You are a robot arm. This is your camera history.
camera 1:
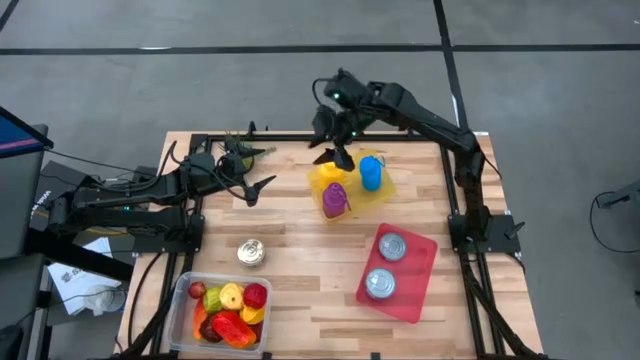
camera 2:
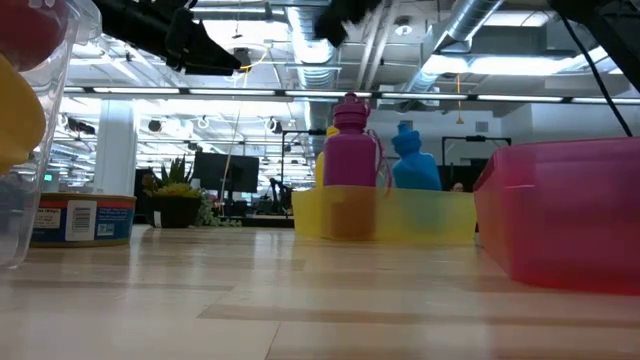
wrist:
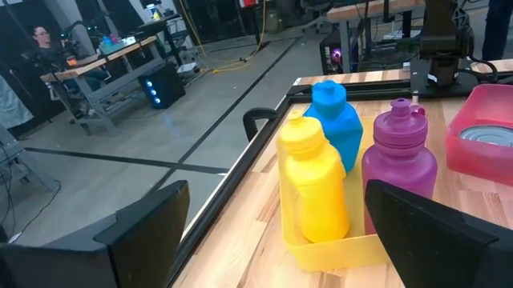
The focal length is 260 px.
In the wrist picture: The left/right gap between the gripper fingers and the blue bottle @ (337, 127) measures 106 millimetres to the right.
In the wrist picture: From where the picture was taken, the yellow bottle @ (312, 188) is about 295 millimetres away.
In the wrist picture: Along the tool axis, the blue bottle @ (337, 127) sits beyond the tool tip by 275 millimetres.
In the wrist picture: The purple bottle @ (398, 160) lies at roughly 255 millimetres from the camera.
